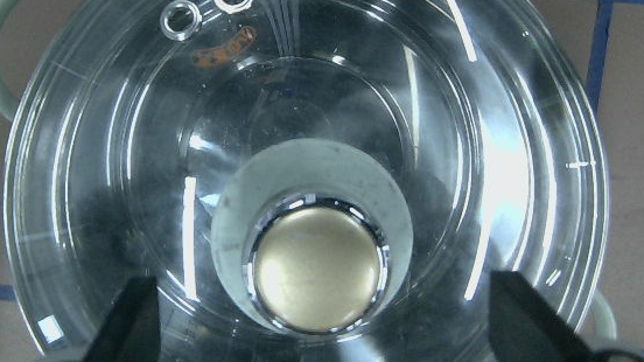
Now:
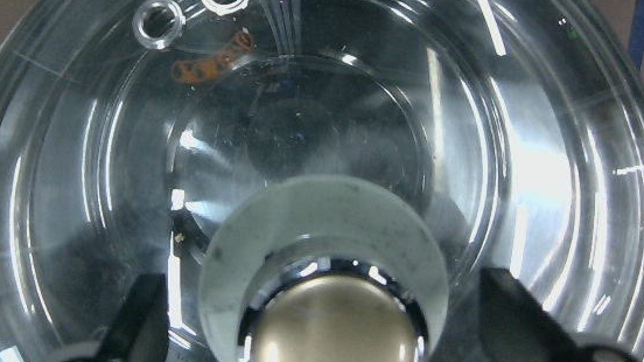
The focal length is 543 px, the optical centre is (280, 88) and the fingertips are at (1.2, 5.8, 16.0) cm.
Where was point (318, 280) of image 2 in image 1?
[305, 210]
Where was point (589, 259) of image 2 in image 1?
[542, 237]
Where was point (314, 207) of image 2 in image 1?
[303, 162]
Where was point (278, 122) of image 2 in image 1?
[278, 115]
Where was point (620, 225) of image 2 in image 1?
[567, 211]
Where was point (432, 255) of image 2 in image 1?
[398, 203]
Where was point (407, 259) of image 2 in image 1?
[378, 206]
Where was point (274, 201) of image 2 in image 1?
[272, 159]
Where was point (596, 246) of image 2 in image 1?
[550, 230]
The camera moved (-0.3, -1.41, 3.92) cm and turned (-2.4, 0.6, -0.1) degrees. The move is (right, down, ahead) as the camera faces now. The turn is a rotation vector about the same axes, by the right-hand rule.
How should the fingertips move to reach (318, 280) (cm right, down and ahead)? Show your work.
Match in image 1: (305, 210)
Lens distortion: small
Without the rotation = (305, 210) rotated by (2.4, -0.6, 0.1) degrees = (299, 186)
Disparity in y = 186 - 280 = -94 px
Pixels from centre = 186 - 88 = 98 px
Depth = (focal length × move down - pixels from centre × move ahead) / disparity = (543 × (-1.41) - 98 × 3.92) / (-94) = (-765.63 - 384.16) / (-94) = -1149.79 / (-94) = 12.2 cm
Right of the camera = (x - centre x) × depth / focal length = (318 - 280) × 12.2 / 543 = 0.9 cm
Down from the camera = (y - centre y) × depth / focal length = (280 - 88) × 12.2 / 543 = 4.3 cm
From the fingertips = (right, down, depth) - fingertips = (0.9, 4.3, 12.2) - (1.2, 5.8, 16.0) = (-0.3, -1.5, -3.8) cm
Between the fingers? no
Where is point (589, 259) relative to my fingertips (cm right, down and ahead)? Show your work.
Match in image 1: (542, 237)
Lens distortion: small
Without the rotation = (542, 237) rotated by (2.4, -0.6, 0.1) degrees = (532, 213)
Disparity in x = 532 - 589 = -57 px
Pixels from centre = 532 - 280 = 252 px
Depth = (focal length × move right - pixels from centre × move ahead) / disparity = (543 × (-0.3) - 252 × 3.92) / (-57) = (-162.9 - 987.84) / (-57) = -1150.74 / (-57) = 20.2 cm
Right of the camera = (x - centre x) × depth / focal length = (589 - 280) × 20.2 / 543 = 11.5 cm
Down from the camera = (y - centre y) × depth / focal length = (259 - 88) × 20.2 / 543 = 6.4 cm
From the fingertips = (right, down, depth) - fingertips = (11.5, 6.4, 20.2) - (1.2, 5.8, 16.0) = (10.3, 0.6, 4.2) cm
Between the fingers? no
